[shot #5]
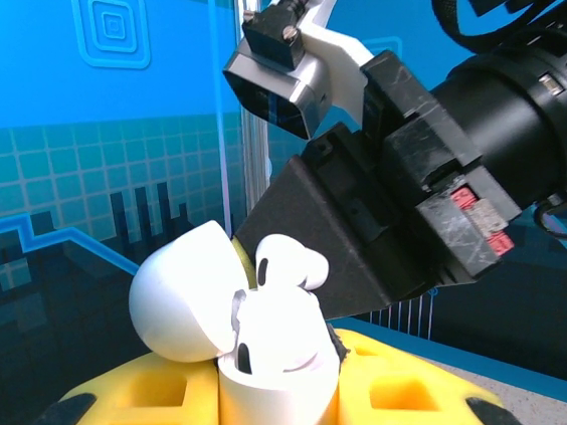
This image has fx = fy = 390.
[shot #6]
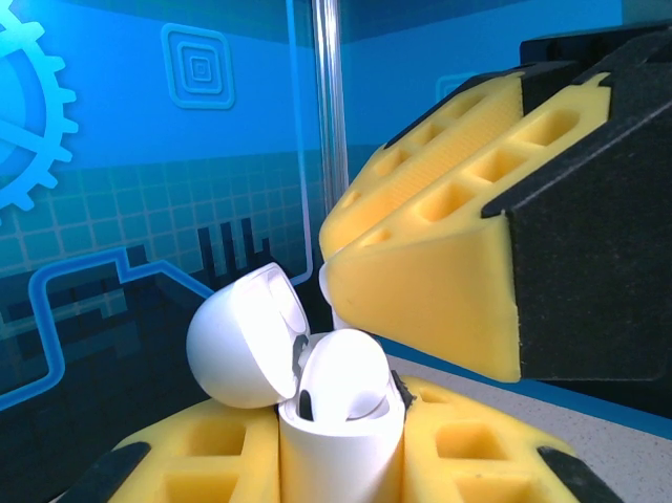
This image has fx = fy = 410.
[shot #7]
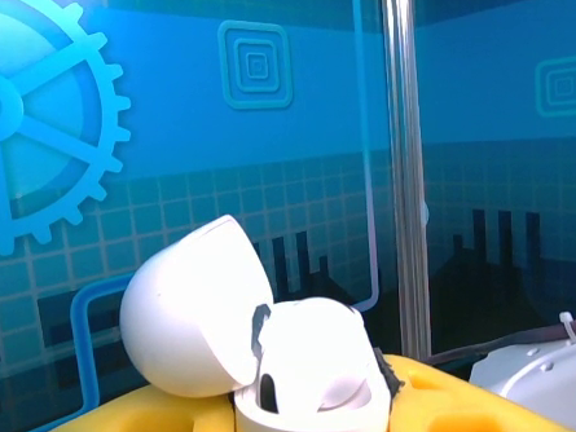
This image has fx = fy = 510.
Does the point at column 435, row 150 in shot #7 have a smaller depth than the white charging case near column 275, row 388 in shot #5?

no

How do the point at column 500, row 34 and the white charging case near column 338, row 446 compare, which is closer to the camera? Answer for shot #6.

the white charging case near column 338, row 446

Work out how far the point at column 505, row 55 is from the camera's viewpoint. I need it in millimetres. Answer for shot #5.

roughly 133 mm

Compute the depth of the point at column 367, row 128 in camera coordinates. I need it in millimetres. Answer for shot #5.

roughly 134 mm

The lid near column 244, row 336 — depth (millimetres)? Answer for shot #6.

roughly 72 mm

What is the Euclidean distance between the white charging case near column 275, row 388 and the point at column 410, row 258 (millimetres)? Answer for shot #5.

roughly 80 mm

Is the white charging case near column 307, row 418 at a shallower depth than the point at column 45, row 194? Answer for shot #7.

yes

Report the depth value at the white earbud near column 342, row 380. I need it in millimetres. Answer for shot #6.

roughly 77 mm

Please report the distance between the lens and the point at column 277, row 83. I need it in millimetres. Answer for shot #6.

roughly 730 mm

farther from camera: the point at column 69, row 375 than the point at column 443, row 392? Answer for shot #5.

yes

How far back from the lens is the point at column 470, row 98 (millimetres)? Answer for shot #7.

roughly 757 mm

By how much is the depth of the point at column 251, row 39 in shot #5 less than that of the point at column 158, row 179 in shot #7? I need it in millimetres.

452 mm

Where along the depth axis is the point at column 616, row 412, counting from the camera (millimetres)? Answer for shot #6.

roughly 606 mm

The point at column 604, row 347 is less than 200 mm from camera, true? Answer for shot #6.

yes

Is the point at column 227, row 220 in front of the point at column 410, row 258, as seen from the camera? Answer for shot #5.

no

